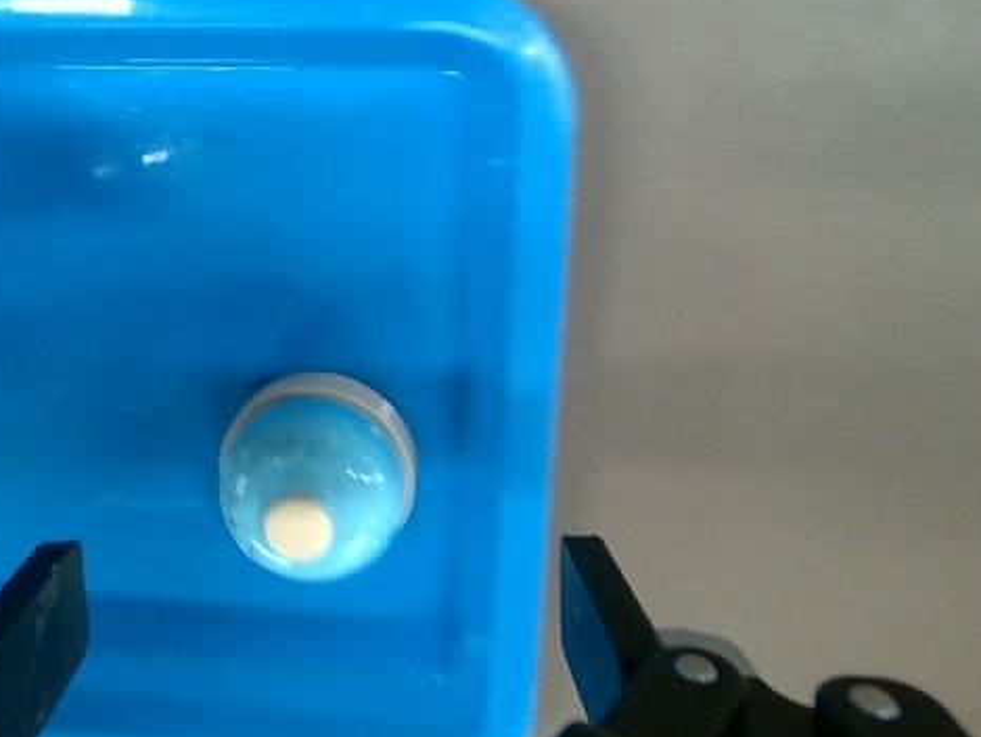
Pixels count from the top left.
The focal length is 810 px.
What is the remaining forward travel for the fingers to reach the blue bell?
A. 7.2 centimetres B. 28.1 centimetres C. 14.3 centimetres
A. 7.2 centimetres
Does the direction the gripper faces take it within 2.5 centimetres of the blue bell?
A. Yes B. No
A. Yes
